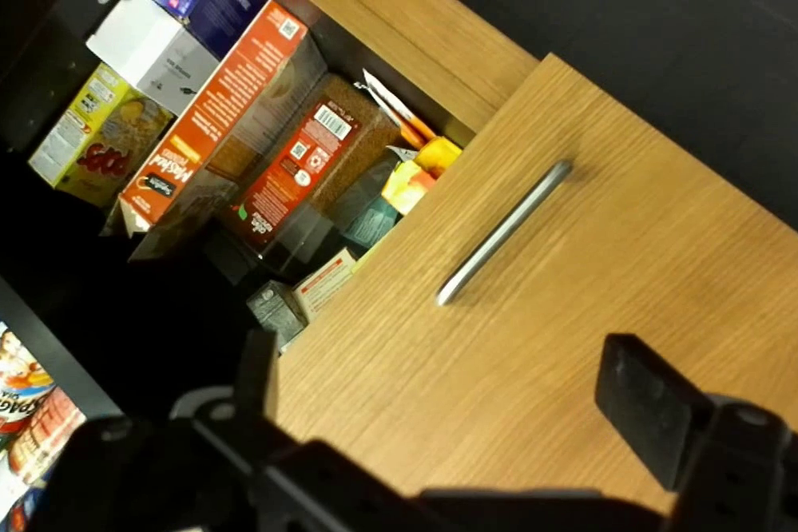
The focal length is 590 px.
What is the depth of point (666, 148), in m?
0.315
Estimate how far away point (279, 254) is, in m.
0.543
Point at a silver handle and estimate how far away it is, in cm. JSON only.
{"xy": [559, 170], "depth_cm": 29.8}
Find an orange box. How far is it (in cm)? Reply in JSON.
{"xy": [222, 136], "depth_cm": 49.2}
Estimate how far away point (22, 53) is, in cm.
44.9
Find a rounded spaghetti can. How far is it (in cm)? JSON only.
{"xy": [1, 386], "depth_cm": 48.2}
